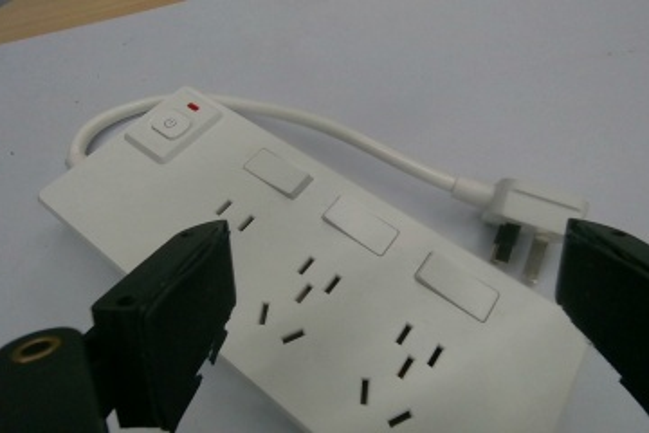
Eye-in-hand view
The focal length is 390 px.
**From the viewpoint of someone standing in front of the camera but facing toward the lens, on which side, right or left, does the white plastic power strip sit relative to the power button at x=172, y=123?
(A) right
(B) left**
(B) left

**To keep a napkin apart from the power button at x=172, y=123, which side of the photo, right or left, should it be placed on?
(A) left
(B) right**
(B) right

**Viewing this photo on a small screen that starts at the top and scrolls down, which of the switch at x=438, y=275 or the power button at x=172, y=123 comes into view last?
(A) the power button
(B) the switch**
(B) the switch

